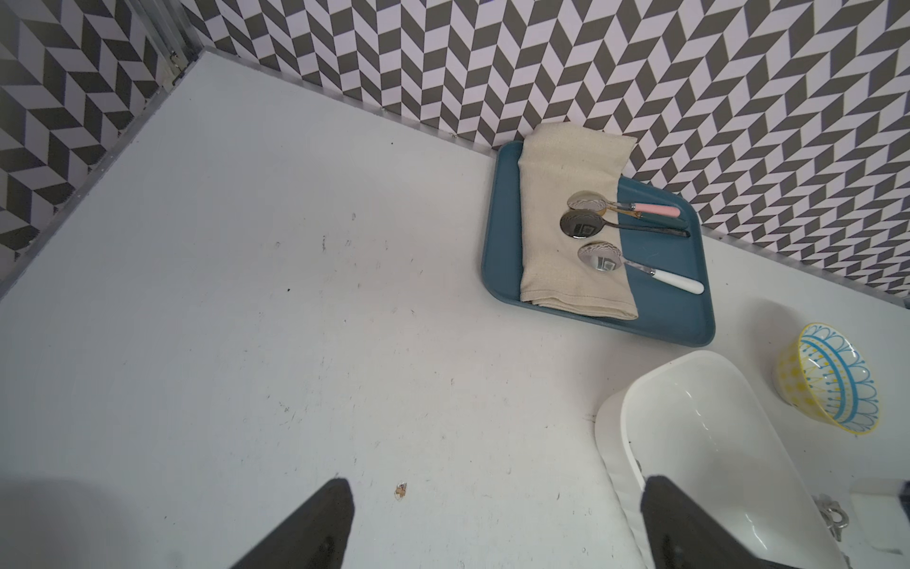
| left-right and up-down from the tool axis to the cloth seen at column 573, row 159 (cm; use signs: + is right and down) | (13.9, -4.7) |
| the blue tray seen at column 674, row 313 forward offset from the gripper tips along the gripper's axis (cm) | 29.8 |
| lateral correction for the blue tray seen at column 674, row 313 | right |
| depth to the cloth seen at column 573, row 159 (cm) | 42.3 |
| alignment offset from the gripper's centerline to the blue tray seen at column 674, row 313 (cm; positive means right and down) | (26.7, 12.0) |
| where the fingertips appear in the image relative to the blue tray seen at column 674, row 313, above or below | below |
